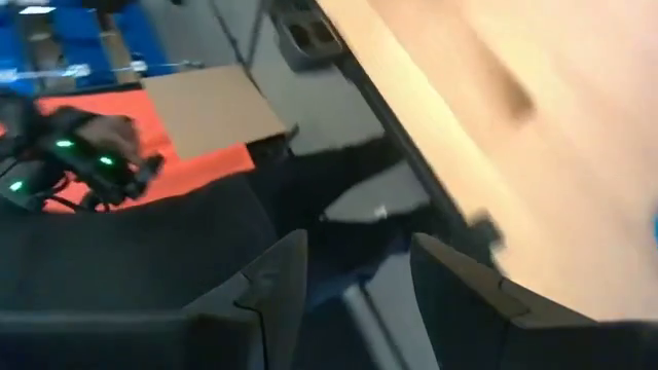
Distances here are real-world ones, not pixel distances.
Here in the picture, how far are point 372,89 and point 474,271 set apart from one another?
242 mm

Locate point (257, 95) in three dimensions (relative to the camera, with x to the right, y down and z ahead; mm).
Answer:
(-507, -645, 2322)

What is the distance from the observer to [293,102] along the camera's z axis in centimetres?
199.4

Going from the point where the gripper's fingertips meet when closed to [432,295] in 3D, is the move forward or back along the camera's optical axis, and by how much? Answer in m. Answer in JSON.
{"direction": "back", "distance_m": 0.021}

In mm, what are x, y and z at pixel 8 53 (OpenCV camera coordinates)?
(-2474, -1027, 2543)

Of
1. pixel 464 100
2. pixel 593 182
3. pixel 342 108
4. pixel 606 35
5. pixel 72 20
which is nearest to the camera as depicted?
pixel 606 35

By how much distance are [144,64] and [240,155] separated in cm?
177.0

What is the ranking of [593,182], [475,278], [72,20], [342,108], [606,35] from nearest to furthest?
[475,278] < [606,35] < [593,182] < [342,108] < [72,20]

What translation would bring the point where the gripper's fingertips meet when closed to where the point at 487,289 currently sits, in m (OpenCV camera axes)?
(0.022, 0.003, -0.041)

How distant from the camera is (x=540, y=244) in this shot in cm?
21.1

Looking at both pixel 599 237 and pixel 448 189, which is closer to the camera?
pixel 599 237

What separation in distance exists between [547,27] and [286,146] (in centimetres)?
209.0

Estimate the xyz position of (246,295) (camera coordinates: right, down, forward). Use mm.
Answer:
(-16, 21, 63)

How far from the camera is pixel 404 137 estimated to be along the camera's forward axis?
28.0 centimetres

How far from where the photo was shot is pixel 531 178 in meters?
0.204

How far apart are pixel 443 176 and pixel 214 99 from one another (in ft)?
7.074

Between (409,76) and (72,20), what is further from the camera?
(72,20)

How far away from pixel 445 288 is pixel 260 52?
7.590ft

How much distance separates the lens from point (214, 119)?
205.3 centimetres

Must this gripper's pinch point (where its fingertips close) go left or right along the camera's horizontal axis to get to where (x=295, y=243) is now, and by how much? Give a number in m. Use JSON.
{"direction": "left", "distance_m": 0.020}

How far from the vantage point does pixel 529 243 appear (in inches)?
8.51

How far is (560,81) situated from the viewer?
0.578 feet

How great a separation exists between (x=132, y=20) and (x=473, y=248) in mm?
3973

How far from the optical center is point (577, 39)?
0.165 m

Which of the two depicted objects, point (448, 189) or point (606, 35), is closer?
point (606, 35)

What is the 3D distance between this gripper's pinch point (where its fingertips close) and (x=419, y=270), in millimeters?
21

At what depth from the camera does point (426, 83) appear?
0.810ft
